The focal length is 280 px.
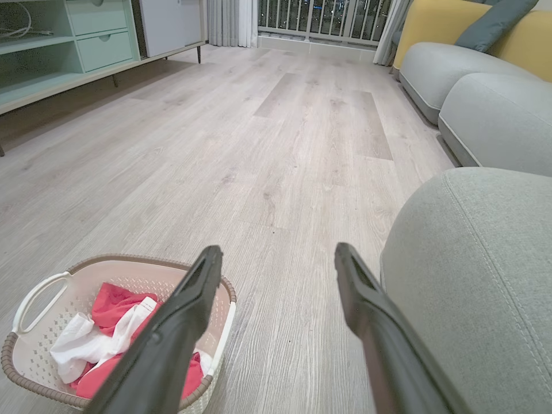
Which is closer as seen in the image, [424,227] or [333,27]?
[424,227]

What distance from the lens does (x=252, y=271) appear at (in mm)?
720

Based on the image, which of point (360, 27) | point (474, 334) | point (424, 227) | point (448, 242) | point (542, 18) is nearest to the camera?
point (474, 334)

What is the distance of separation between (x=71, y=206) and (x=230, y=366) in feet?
2.335

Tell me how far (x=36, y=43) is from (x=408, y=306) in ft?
5.092

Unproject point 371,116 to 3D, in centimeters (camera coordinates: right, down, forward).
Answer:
(61.2, -57.7, 182.9)

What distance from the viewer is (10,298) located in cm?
60.7

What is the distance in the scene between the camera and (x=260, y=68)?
2754 mm

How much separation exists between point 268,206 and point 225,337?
0.584 meters

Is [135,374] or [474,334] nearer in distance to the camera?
[135,374]

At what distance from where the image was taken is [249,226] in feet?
2.806

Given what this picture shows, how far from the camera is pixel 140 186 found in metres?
0.986

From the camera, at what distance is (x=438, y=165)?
4.272 feet

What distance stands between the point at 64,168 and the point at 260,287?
2.928 feet

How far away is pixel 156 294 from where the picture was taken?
55.9cm

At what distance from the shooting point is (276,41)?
3.674m

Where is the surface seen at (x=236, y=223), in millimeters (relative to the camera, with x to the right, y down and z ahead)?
(-118, 52, 864)
